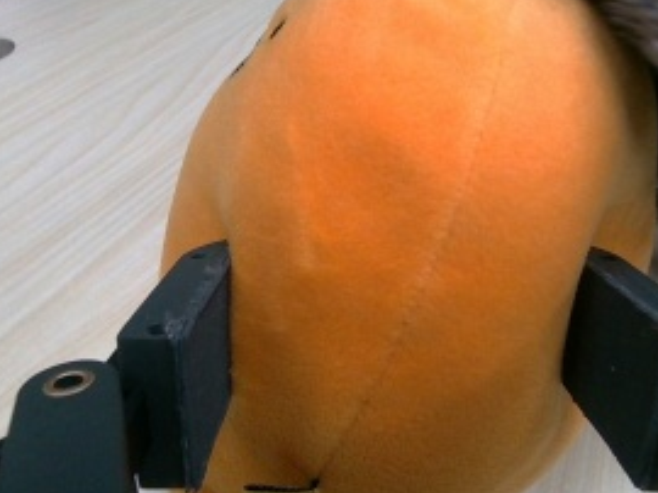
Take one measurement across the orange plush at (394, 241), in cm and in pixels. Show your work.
Physical span ≈ 9.7 cm
Edges: (166, 241), (649, 241)
Span in the image = 649 − 166 = 483 px
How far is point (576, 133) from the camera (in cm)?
7.5
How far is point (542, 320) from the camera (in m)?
0.08
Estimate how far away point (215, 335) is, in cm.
7.9
